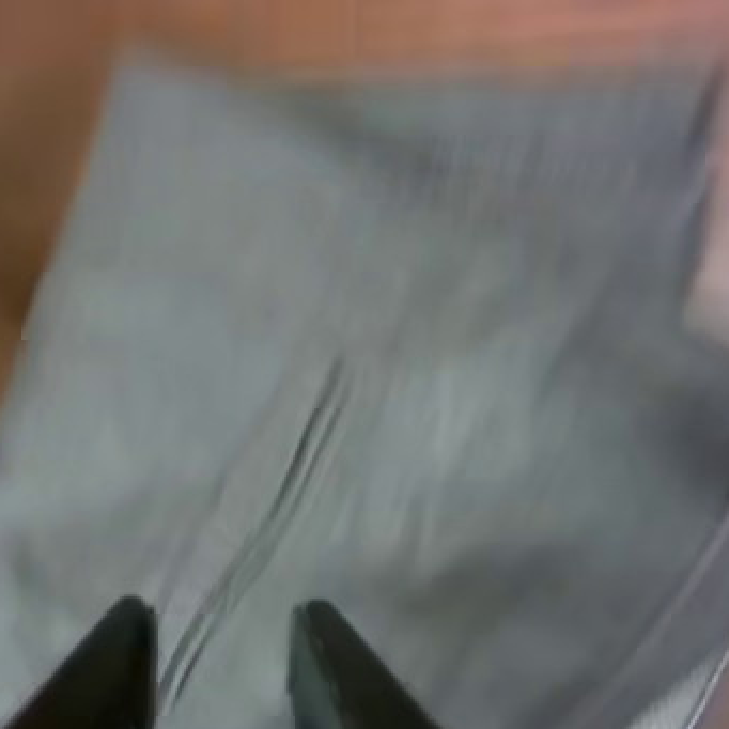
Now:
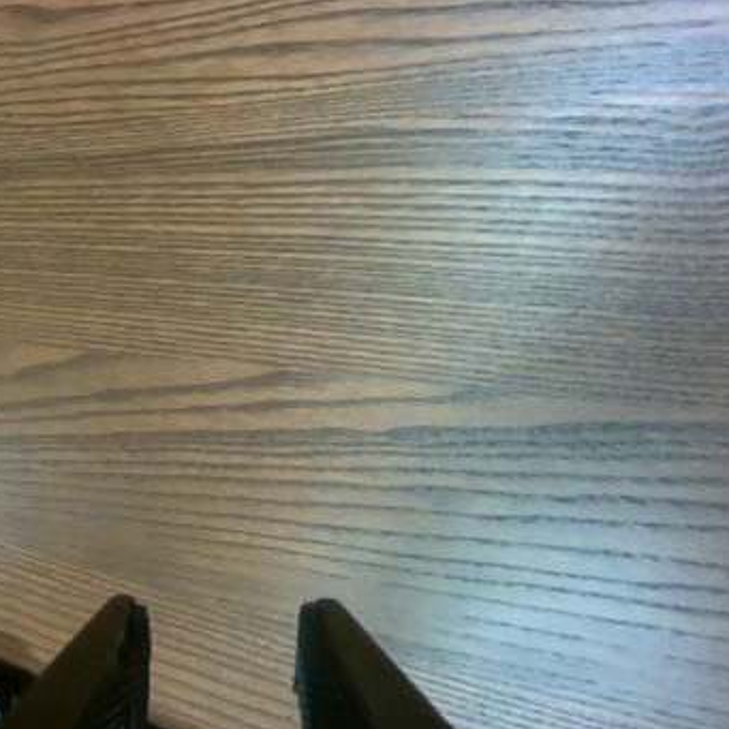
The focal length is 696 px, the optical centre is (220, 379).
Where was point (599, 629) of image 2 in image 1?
out of view
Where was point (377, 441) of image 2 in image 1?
out of view
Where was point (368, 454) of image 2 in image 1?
out of view
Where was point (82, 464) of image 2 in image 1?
out of view
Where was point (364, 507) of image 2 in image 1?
out of view
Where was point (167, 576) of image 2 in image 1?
out of view
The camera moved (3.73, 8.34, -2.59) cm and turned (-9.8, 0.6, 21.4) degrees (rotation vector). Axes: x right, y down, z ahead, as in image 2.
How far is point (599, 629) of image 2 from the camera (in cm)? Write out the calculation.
Match in image 1: out of view, so can't triangulate
Estimated depth ≈ 24.5 cm
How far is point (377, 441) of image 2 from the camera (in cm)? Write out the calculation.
Match in image 1: out of view, so can't triangulate
Estimated depth ≈ 27.2 cm
